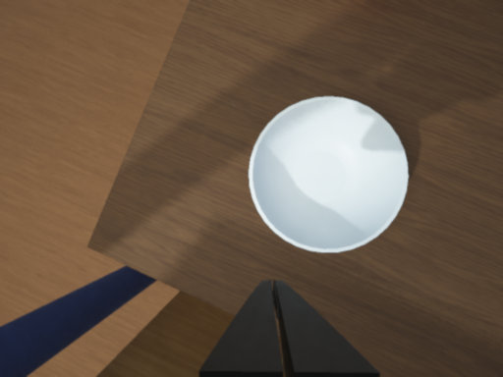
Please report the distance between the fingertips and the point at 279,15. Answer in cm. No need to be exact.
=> 29
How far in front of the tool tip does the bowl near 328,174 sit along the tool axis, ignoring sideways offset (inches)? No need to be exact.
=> 6
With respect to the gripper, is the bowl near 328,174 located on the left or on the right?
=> right
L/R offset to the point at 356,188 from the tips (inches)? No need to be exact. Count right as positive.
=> 4
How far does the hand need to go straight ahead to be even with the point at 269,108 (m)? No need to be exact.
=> 0.17
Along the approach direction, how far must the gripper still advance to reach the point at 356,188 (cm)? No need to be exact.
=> 15
